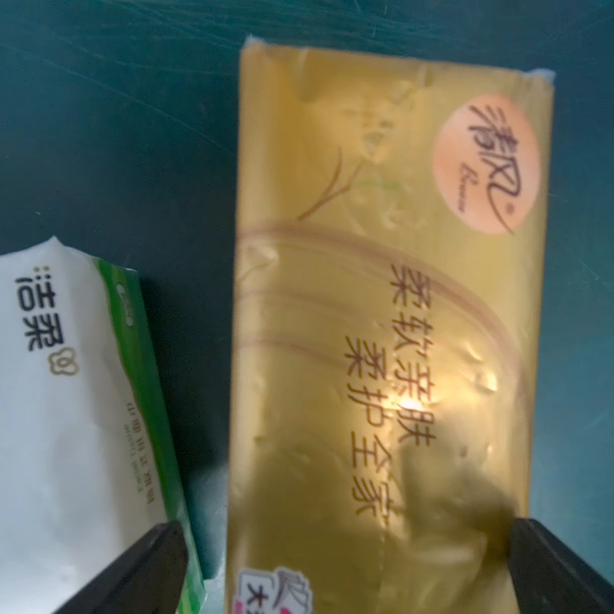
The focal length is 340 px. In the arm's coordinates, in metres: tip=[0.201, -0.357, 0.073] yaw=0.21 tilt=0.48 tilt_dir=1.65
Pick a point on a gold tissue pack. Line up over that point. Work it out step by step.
Gold tissue pack: pixel (393, 154)
Where the gripper would land: (346, 518)
Offset right in the image ≈ 0.011 m
Offset up in the image ≈ 0.088 m
Image right, in the arm's axes = (cos(yaw), sin(yaw)) = (cos(0.21), sin(0.21)) = (0.978, 0.208)
Image up, in the arm's axes = (-sin(yaw), cos(yaw)) = (-0.208, 0.978)
Move = offset right · image right + offset up · image up = 0.011 · (0.978, 0.208) + 0.088 · (-0.208, 0.978) = (-0.008, 0.088) m
Goal = tip + move = (0.201, -0.357) + (-0.008, 0.088) = (0.193, -0.269) m
Length of the move = √((-0.008)² + 0.088²) = 0.088 m
Lined up to begin with (within 0.02 m)? 0.088 ≥ 0.02, so no
